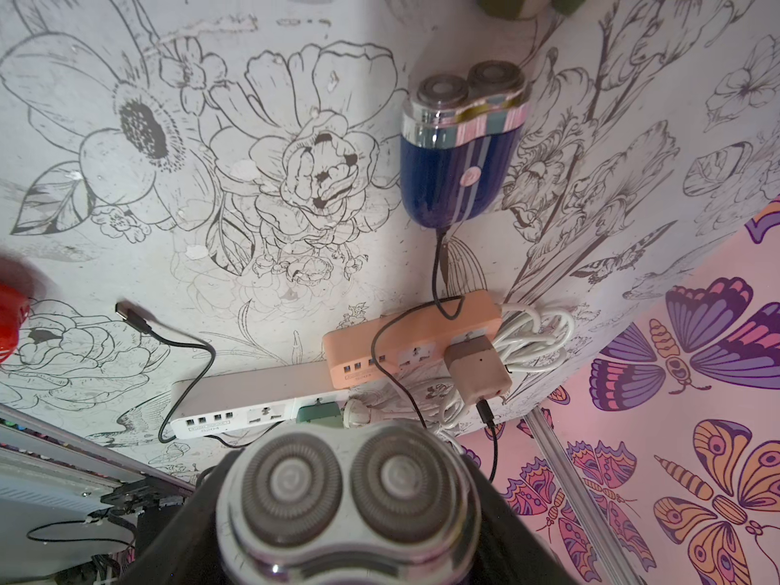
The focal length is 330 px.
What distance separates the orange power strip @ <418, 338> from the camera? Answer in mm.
281
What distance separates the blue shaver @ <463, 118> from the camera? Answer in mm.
134
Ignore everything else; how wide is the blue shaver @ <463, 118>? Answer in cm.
5.3
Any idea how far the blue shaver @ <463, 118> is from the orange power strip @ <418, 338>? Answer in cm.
18.1
